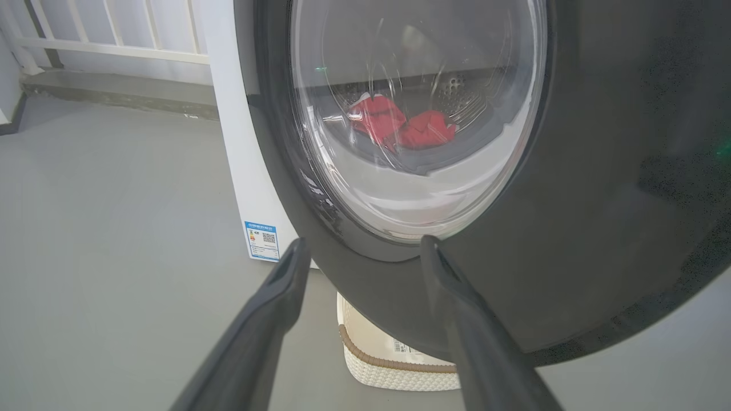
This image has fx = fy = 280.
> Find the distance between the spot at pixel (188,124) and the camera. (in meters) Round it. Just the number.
1.24
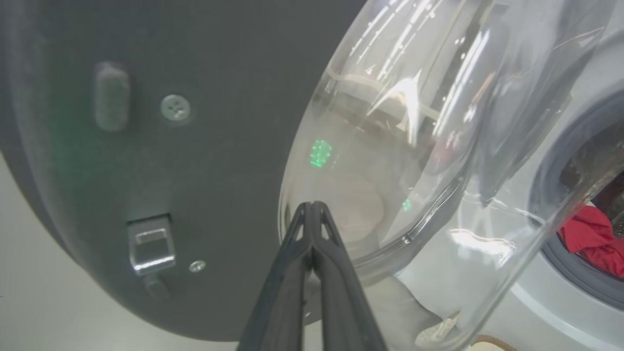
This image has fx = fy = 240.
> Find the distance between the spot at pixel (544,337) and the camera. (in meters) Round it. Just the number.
0.41
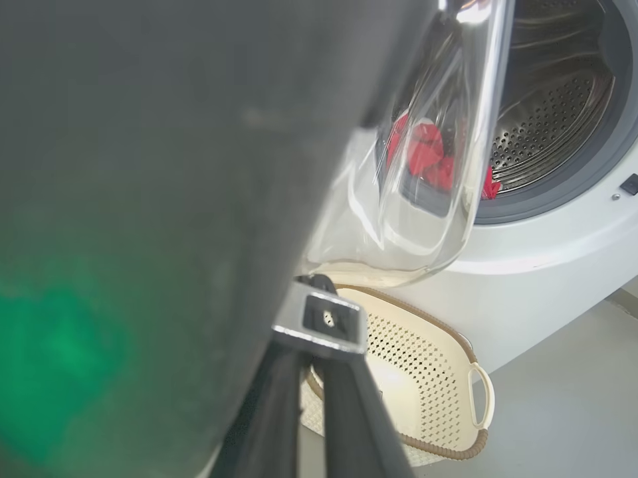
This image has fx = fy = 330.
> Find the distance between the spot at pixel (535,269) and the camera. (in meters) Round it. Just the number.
0.48
